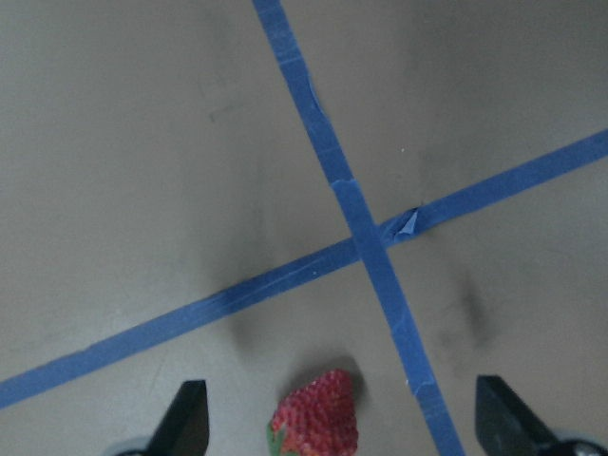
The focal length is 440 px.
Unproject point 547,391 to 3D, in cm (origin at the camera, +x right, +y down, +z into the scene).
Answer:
(9.8, 6.6, 17.8)

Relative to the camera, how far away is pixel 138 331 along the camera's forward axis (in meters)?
0.17

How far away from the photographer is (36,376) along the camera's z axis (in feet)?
0.56

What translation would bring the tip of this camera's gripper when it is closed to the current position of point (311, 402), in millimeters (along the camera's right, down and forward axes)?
(-10, 4, -4)

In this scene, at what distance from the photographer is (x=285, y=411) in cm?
15.6

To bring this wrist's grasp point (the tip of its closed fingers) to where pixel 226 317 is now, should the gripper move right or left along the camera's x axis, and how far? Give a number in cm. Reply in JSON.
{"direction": "left", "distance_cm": 4.3}

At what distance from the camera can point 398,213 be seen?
0.17 meters

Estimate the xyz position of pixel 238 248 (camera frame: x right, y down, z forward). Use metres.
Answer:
(-0.026, 0.007, 0.172)

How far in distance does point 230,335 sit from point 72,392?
65 millimetres

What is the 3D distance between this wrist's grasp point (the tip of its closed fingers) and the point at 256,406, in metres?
0.04

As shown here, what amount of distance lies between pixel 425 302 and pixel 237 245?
0.08 m

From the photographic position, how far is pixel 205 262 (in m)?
0.17

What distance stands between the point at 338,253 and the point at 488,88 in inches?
3.45

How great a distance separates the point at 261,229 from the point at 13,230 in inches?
3.73

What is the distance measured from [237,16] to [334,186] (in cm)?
7.5

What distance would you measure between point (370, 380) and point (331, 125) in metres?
0.10

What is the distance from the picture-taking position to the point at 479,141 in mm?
174

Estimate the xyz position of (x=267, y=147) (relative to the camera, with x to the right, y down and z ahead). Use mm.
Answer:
(-15, -32, 171)

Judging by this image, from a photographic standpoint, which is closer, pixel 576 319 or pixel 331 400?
pixel 331 400

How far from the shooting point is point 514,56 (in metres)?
0.17

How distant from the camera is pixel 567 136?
0.17 m

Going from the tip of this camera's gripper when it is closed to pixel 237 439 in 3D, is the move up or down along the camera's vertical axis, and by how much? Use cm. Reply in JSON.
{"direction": "down", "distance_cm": 2.6}

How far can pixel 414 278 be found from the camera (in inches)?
6.88
